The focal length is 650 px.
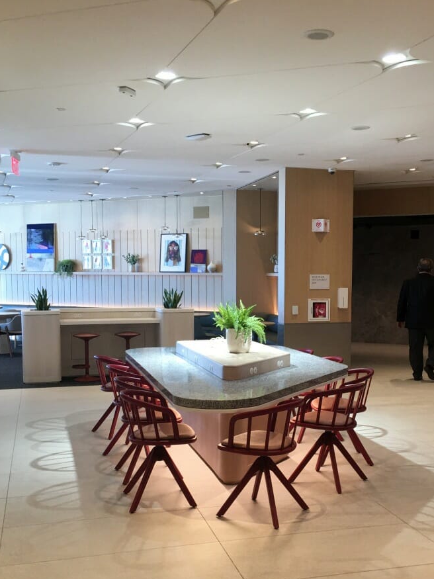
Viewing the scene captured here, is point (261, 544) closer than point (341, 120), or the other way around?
point (261, 544)

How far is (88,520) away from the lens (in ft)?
14.2

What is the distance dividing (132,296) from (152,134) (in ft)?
24.5

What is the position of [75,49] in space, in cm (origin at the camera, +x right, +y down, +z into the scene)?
(-99, -167, 474)

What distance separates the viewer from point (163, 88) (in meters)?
5.74

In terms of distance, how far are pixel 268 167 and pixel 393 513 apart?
21.9 ft

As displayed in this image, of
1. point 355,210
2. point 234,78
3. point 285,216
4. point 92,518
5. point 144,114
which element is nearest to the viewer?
point 92,518

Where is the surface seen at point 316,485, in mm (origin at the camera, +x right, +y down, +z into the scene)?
(789, 1553, 5043)

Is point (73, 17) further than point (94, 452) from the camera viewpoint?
No

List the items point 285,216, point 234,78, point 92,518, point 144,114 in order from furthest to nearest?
1. point 285,216
2. point 144,114
3. point 234,78
4. point 92,518

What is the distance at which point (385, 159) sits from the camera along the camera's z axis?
30.2 feet

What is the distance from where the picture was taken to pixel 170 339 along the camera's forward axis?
35.5 ft

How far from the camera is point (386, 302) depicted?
48.4 ft

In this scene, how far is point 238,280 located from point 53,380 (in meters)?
4.38

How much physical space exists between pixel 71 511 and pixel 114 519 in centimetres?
37

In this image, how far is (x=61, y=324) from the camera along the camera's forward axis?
1041 cm

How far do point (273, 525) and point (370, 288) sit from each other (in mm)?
11310

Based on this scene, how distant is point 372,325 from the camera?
14.9m

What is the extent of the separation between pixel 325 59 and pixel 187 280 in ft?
30.5

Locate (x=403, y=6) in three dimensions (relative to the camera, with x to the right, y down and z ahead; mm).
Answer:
(1108, -1677, 3939)

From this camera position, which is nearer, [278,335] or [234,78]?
[234,78]

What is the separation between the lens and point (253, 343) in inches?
269

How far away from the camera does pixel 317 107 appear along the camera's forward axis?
6.34 meters
